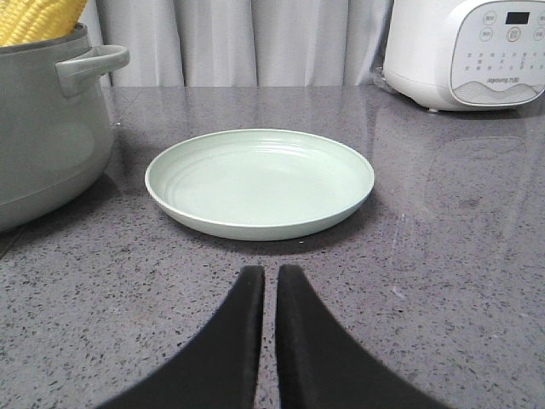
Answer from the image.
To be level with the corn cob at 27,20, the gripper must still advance 0.248 m.
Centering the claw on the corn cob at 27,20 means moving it 0.182 m left and 0.077 m up.
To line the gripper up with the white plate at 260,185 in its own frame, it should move 0.008 m left and 0.063 m down.
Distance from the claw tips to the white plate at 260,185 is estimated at 0.275 m.
